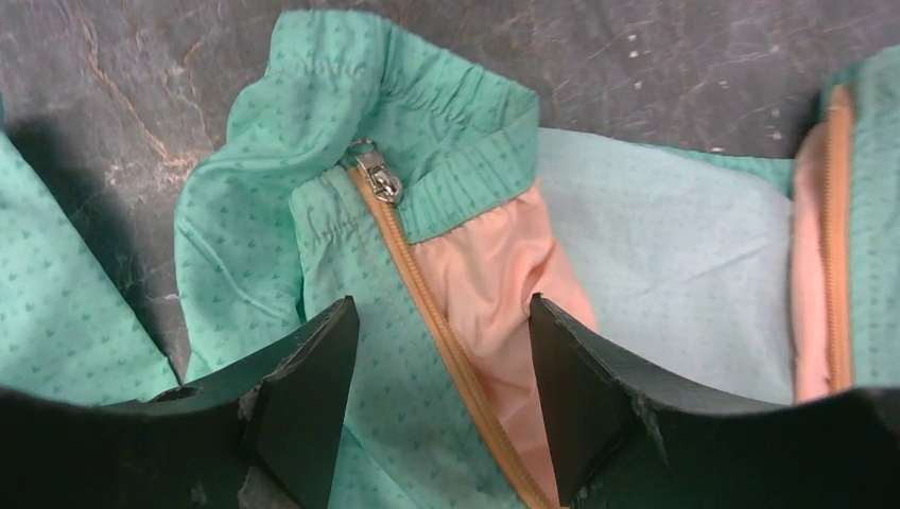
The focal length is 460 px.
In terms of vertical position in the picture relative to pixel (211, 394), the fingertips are further up.
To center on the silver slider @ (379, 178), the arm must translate left.
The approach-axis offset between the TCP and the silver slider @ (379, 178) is 0.037 m.
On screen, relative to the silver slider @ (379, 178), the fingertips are lower.
